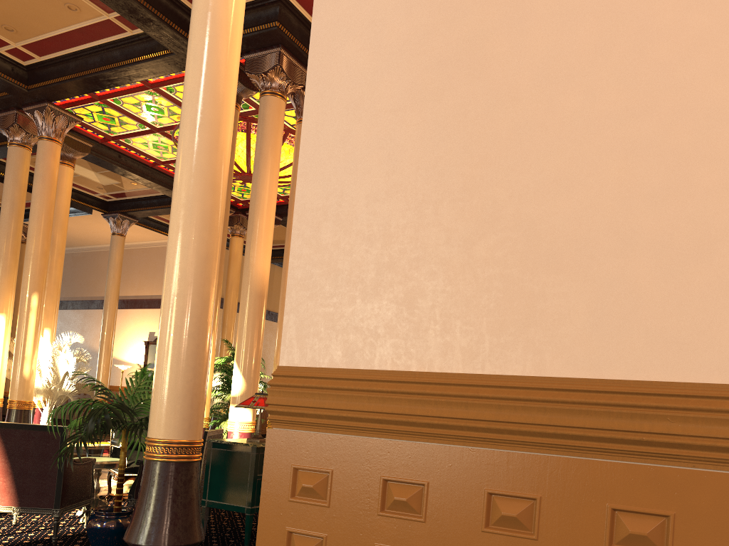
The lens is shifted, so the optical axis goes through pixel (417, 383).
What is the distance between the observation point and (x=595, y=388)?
155 cm

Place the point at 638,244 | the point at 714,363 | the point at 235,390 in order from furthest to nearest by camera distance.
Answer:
the point at 235,390
the point at 638,244
the point at 714,363

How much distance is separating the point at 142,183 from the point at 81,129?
6.72ft

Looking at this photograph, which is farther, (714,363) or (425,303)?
(425,303)

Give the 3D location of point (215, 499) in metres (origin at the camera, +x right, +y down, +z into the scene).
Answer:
(-1.64, 0.97, 5.16)

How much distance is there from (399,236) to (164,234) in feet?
61.0

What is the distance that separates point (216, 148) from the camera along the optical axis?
4186 millimetres

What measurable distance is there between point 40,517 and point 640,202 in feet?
19.7

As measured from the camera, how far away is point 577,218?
1620 millimetres

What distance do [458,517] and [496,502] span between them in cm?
12

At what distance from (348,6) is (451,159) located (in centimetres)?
68

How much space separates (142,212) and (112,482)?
10534mm

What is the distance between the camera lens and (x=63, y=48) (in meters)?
9.18

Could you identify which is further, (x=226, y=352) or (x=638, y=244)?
(x=226, y=352)

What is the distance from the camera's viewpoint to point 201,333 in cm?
416

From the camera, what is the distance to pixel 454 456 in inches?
66.9

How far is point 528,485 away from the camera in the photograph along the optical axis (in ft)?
5.26

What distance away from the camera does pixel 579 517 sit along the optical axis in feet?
5.07

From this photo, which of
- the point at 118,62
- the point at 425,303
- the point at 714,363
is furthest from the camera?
the point at 118,62

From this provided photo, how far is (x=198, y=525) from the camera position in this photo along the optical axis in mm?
4161

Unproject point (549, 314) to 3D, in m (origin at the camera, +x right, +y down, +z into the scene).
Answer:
(0.36, -0.18, 1.63)

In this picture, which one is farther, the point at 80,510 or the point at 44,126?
the point at 44,126

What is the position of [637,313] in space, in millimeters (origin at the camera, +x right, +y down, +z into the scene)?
(555, -172, 1537)
